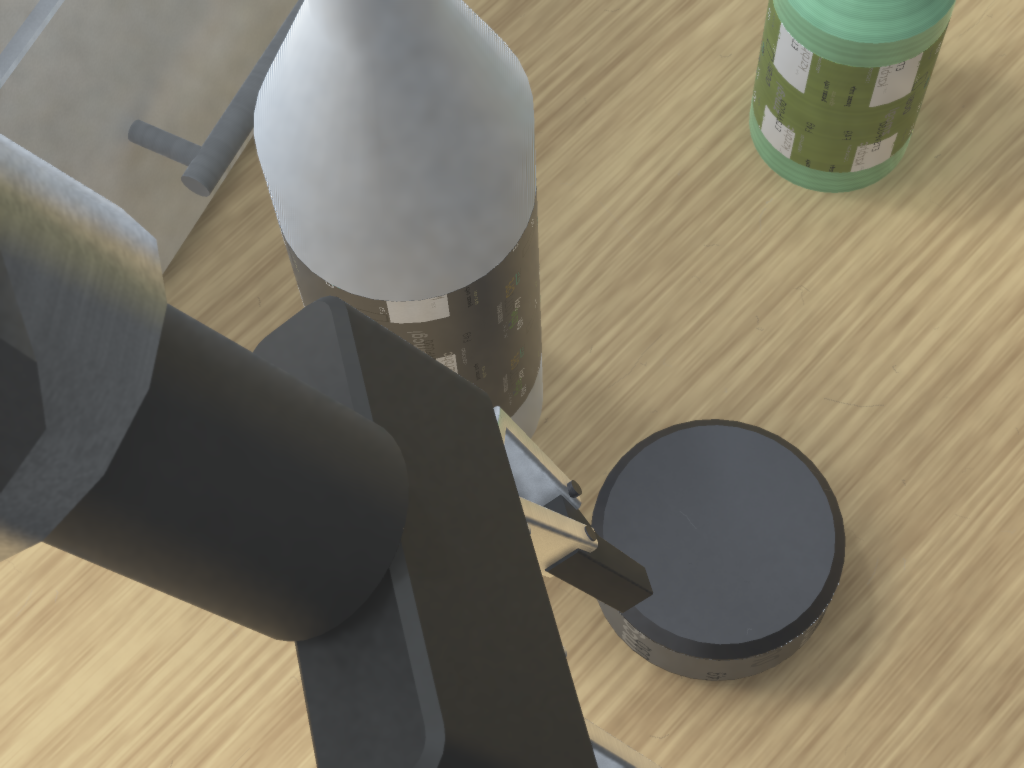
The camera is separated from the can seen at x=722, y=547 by 572 millimeters.
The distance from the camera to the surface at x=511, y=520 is 395 millimeters.
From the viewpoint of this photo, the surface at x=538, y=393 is 610 millimeters away.
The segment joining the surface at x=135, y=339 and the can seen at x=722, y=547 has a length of 325 millimeters.
